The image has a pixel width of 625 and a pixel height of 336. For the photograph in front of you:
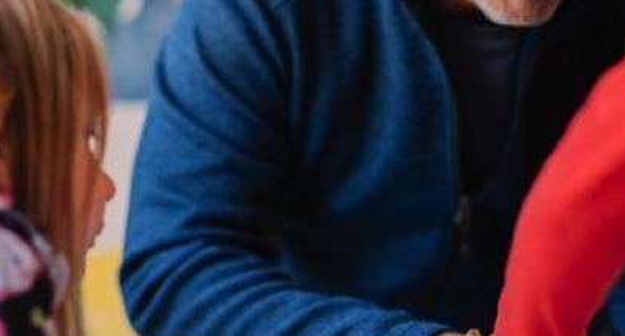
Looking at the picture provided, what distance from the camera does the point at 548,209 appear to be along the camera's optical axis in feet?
2.56

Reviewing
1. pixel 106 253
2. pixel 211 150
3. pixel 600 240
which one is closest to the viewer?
pixel 600 240

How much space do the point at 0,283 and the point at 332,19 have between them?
0.67 metres

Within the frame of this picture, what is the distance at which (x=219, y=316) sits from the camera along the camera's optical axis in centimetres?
133

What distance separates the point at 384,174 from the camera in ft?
4.82

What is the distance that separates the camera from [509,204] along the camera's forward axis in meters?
1.52

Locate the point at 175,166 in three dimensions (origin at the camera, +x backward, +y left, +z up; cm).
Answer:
(-141, 12, 0)

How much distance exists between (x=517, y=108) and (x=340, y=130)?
0.18 m

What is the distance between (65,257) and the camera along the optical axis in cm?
95

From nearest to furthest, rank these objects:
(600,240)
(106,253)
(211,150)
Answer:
(600,240)
(211,150)
(106,253)

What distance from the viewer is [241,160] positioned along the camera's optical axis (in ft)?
4.60

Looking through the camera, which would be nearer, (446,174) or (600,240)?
(600,240)

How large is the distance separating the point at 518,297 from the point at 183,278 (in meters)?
0.54

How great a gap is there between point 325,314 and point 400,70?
278 millimetres

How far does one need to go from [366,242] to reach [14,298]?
690 millimetres

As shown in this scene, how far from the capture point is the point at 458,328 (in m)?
1.49

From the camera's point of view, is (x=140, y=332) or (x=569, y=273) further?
(x=140, y=332)

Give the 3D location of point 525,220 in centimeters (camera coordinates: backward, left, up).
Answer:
(-81, -11, -3)

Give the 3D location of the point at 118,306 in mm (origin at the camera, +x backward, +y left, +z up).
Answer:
(-3341, 418, -300)

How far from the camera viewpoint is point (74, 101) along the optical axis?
0.97 m

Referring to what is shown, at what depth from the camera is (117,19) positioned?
3.39 meters

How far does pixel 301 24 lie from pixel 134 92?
6.44ft

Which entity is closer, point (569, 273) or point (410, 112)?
point (569, 273)
